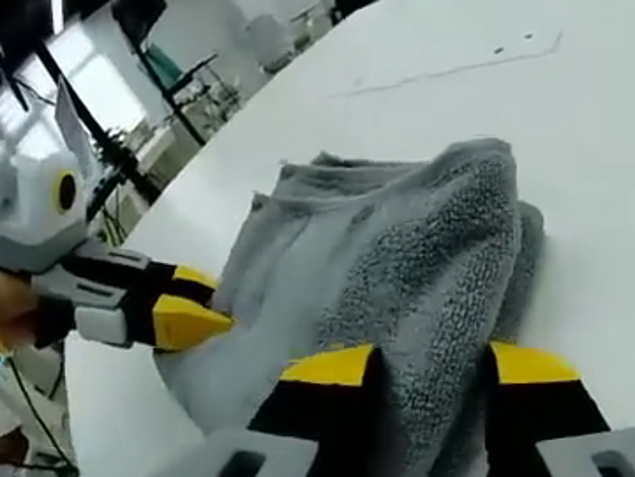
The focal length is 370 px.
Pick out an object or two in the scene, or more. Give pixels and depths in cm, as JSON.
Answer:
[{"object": "towel", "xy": [383, 255], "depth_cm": 13.4}]

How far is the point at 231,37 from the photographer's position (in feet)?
15.143

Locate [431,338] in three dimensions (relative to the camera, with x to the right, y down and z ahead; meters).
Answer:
(0.034, 0.032, 0.110)

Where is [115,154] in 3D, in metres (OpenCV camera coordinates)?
(-0.565, -0.194, 0.897)

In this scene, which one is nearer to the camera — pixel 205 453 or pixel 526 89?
pixel 205 453

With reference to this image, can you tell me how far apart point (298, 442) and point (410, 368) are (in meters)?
0.052

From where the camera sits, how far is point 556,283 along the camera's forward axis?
0.136 m

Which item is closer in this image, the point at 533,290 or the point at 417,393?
the point at 417,393

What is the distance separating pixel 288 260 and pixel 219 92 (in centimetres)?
257.3

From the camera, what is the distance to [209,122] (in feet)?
7.487

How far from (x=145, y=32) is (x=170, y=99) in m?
0.401

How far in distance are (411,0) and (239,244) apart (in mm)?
733

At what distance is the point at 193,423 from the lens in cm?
23.2

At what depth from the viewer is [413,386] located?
10.6cm

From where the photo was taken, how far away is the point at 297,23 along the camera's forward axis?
345.1cm

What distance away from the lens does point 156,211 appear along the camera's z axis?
712 mm

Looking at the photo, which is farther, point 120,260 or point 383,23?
point 383,23

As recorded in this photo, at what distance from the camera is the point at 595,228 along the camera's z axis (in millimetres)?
136
